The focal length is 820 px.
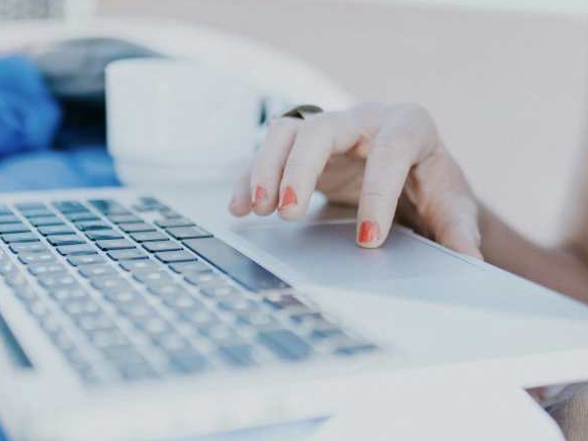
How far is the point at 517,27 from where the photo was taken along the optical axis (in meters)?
2.93

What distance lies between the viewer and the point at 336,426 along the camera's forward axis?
1.11 feet

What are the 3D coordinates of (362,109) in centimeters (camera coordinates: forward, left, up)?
(59, -5, 8)

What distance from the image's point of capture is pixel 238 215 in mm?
547

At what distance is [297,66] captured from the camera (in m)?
1.29

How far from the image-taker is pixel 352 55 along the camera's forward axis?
322cm

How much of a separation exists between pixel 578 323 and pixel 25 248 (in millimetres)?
300

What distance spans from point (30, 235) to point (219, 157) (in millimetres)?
241

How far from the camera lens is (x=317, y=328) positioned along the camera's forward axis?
0.35 m

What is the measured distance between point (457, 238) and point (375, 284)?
0.16m

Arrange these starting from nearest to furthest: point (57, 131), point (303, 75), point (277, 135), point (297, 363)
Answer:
point (297, 363), point (277, 135), point (57, 131), point (303, 75)

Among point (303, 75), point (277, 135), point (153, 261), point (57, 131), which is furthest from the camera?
point (303, 75)

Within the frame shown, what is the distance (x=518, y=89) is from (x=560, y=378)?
2.73 m

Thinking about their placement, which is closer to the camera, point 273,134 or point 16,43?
point 273,134

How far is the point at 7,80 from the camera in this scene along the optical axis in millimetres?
882

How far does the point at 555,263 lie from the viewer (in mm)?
698

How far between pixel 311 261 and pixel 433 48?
274 centimetres

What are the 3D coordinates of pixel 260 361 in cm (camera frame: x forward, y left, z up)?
(31, 1, -5)

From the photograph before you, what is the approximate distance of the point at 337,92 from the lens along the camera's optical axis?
1228 millimetres

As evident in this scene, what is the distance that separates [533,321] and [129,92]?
0.43m

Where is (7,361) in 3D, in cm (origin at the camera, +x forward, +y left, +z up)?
(28, 10, -5)

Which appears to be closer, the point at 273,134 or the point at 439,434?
the point at 439,434

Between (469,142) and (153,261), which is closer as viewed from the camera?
(153,261)
